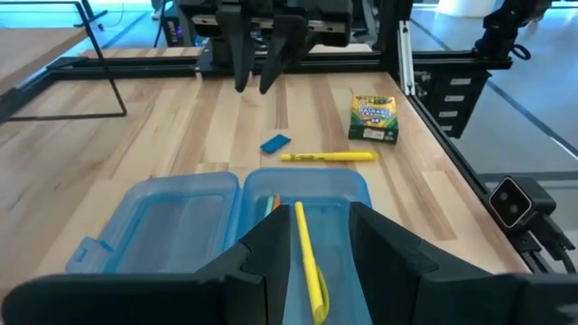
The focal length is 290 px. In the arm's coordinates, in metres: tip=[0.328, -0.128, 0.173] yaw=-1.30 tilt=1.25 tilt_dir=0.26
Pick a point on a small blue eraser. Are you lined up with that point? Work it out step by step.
Small blue eraser: pixel (274, 144)
Where the gripper would land if lowered straight down: below the picture
Error right in the picture ≈ -0.033 m
Error up in the picture ≈ 0.296 m
Picture right, in the arm's axes = (cos(yaw), sin(yaw)) = (cos(-1.30), sin(-1.30)) = (0.267, -0.964)
Picture up, in the arm's axes = (-sin(yaw), cos(yaw)) = (0.964, 0.267)
Move = error right × picture right + error up × picture up = -0.033 × (0.267, -0.964) + 0.296 × (0.964, 0.267) = (0.277, 0.111) m
Goal = tip + move = (0.328, -0.128) + (0.277, 0.111) = (0.605, -0.017) m
Distance to move = √(0.277² + 0.111²) = 0.298 m
Lined up (within 0.02 m)? 0.298 ≥ 0.02, so no
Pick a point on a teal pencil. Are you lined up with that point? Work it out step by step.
Teal pencil: pixel (269, 199)
Where the gripper would land if lowered straight down: below the picture
Error right in the picture ≈ -0.034 m
Error up in the picture ≈ 0.182 m
Picture right, in the arm's axes = (cos(yaw), sin(yaw)) = (cos(-1.30), sin(-1.30)) = (0.267, -0.964)
Picture up, in the arm's axes = (-sin(yaw), cos(yaw)) = (0.964, 0.267)
Move = error right × picture right + error up × picture up = -0.034 × (0.267, -0.964) + 0.182 × (0.964, 0.267) = (0.166, 0.081) m
Goal = tip + move = (0.328, -0.128) + (0.166, 0.081) = (0.494, -0.047) m
Distance to move = √(0.166² + 0.081²) = 0.185 m
Lined up (within 0.02 m)? 0.185 ≥ 0.02, so no
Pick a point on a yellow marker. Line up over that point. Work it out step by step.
Yellow marker: pixel (313, 276)
Where the gripper would land if lowered straight down: below the picture
Error right in the picture ≈ 0.014 m
Error up in the picture ≈ 0.077 m
Picture right, in the arm's axes = (cos(yaw), sin(yaw)) = (cos(-1.30), sin(-1.30)) = (0.267, -0.964)
Picture up, in the arm's axes = (-sin(yaw), cos(yaw)) = (0.964, 0.267)
Move = error right × picture right + error up × picture up = 0.014 × (0.267, -0.964) + 0.077 × (0.964, 0.267) = (0.078, 0.007) m
Goal = tip + move = (0.328, -0.128) + (0.078, 0.007) = (0.406, -0.121) m
Distance to move = √(0.078² + 0.007²) = 0.078 m
Lined up before the move (within 0.02 m)? 0.078 ≥ 0.02, so no
